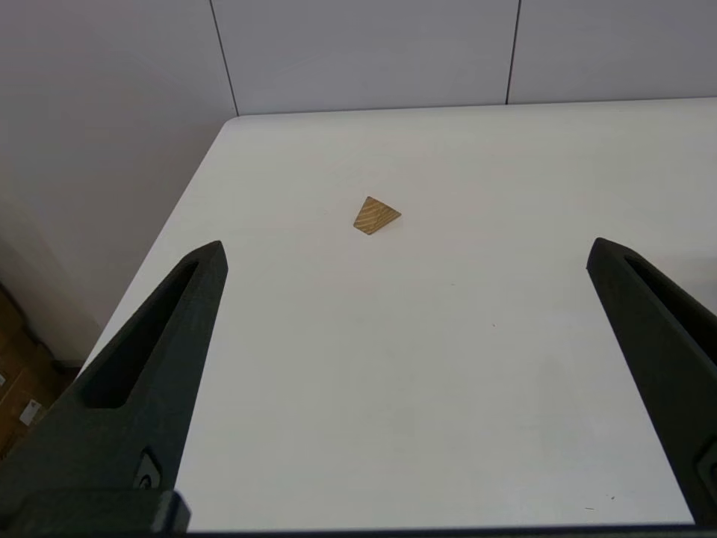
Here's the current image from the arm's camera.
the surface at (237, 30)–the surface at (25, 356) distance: 91.5 centimetres
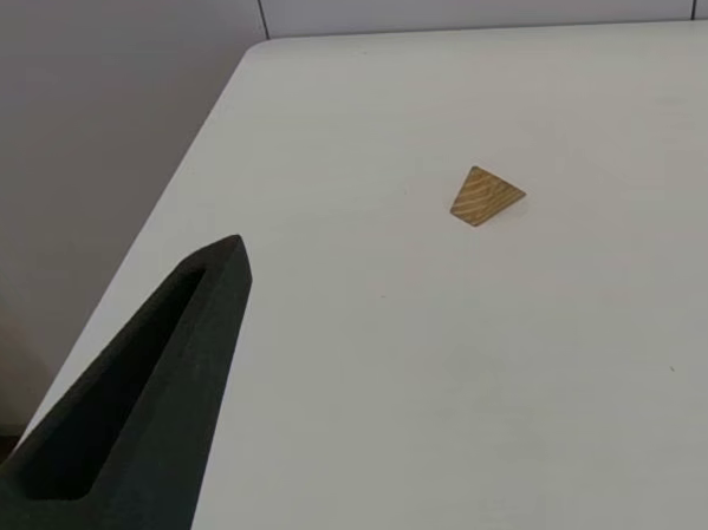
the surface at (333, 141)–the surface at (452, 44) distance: 18.2 centimetres
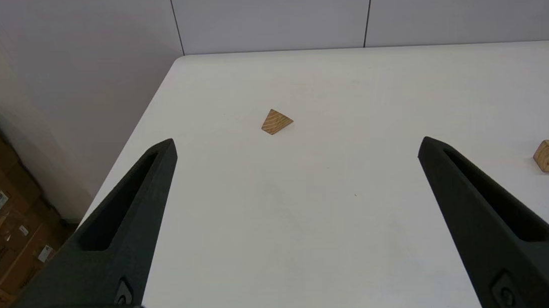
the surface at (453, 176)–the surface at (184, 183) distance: 35.8 centimetres
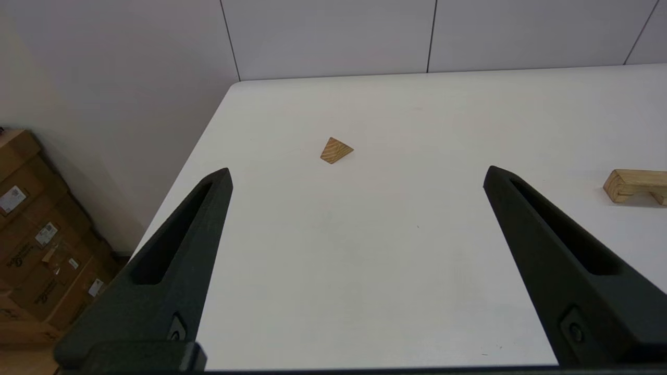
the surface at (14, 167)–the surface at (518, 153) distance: 112.1 centimetres
